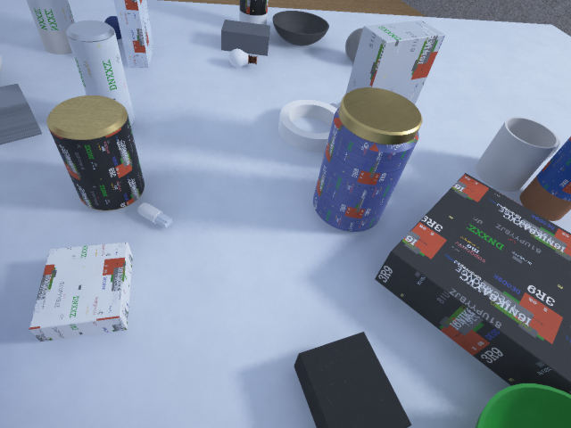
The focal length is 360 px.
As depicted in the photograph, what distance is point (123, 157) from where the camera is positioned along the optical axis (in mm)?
380

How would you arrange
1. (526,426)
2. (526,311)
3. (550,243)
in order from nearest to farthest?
(526,426) < (526,311) < (550,243)

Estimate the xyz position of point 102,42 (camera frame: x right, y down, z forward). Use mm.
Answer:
(-216, -202, 423)

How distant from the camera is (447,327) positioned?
359 mm

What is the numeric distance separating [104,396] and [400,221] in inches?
14.53

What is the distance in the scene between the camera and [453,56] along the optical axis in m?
0.833

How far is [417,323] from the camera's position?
1.220 feet

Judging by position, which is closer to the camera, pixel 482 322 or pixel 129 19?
pixel 482 322

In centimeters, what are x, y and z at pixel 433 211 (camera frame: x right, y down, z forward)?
(16.7, -0.3, 40.6)

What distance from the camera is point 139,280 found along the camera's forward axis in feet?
1.203

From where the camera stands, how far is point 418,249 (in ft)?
1.204

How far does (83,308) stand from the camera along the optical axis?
1.027 ft

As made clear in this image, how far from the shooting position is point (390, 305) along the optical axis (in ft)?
1.253

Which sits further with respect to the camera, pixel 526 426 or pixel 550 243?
pixel 550 243

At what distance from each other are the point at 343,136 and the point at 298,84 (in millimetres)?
354

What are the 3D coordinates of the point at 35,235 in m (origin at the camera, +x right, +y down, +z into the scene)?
(-0.269, 0.024, 0.387)

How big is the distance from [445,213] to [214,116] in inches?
14.51

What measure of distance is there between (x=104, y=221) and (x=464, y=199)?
0.419 meters

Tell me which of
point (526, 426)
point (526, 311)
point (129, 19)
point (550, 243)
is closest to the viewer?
point (526, 426)

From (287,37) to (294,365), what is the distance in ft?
2.142

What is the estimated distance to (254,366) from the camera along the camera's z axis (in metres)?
0.325

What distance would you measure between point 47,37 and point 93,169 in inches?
16.17
